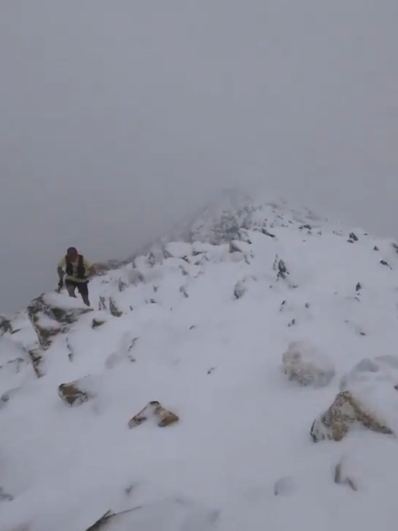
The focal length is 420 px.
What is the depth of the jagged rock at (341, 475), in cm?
443.4
